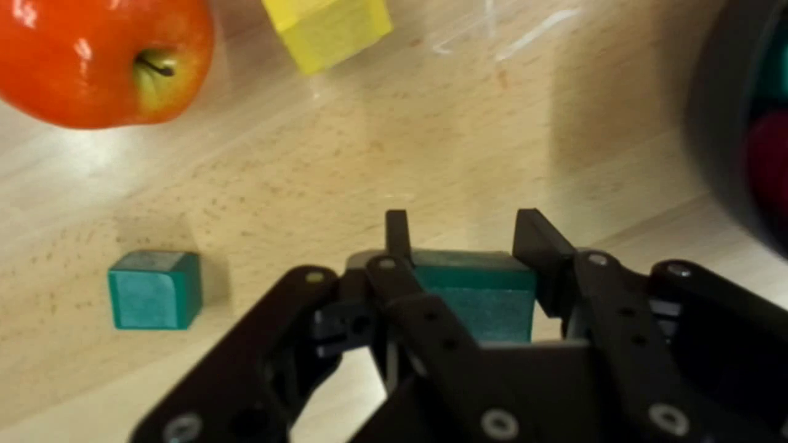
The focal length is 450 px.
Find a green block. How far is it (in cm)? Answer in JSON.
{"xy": [154, 275], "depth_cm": 20.8}
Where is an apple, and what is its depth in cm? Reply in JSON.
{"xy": [105, 59], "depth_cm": 14.1}
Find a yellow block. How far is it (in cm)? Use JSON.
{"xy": [327, 28], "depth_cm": 17.0}
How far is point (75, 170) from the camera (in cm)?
21.4
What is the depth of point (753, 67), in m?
0.160
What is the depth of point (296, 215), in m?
0.231
